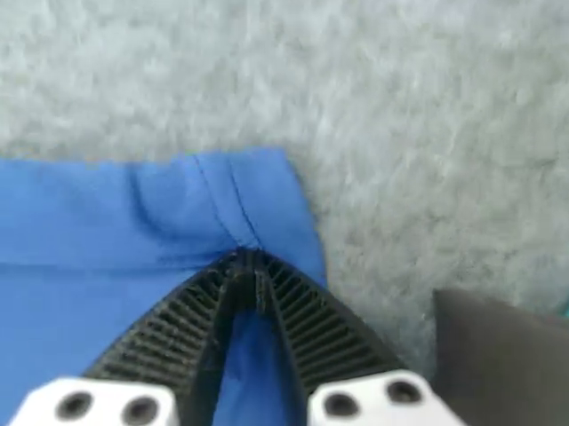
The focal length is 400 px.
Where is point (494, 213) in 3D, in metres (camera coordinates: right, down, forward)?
(0.066, 0.001, 0.125)

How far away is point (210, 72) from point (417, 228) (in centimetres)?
7.8

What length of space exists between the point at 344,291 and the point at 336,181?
0.113 feet

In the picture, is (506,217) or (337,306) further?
(506,217)

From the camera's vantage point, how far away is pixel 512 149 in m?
0.122

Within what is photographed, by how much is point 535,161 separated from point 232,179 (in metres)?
0.092

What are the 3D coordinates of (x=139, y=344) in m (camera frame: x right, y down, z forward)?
(-0.031, 0.030, 0.089)

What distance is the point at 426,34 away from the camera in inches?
4.62

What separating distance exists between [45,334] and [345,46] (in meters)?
0.122

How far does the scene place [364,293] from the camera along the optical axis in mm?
127

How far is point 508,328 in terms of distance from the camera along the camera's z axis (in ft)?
0.355

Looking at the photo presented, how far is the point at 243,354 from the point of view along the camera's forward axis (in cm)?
12.2

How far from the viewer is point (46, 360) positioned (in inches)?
4.77

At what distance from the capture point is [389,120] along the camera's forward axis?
0.394 feet

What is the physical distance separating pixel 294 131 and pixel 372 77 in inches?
1.09

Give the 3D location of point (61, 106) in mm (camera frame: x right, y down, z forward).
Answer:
(-63, -30, 117)

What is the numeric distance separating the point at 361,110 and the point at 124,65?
0.069 metres

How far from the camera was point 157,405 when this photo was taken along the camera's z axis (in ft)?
0.238

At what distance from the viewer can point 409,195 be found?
0.404ft
